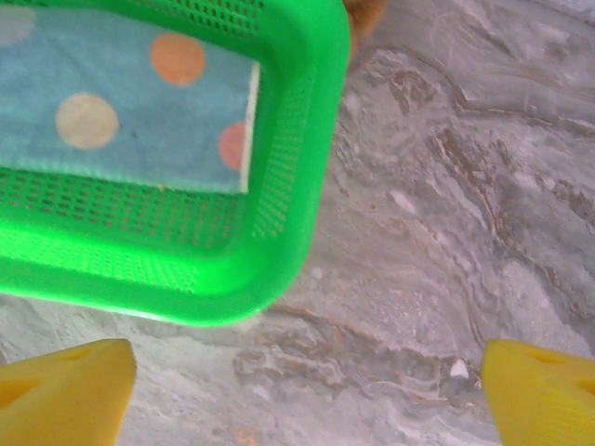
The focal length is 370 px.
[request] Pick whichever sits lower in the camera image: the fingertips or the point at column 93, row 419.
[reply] the point at column 93, row 419
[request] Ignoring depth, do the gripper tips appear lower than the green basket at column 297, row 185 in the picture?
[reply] yes
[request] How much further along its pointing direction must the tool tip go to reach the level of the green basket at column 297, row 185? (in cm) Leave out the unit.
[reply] 16.4
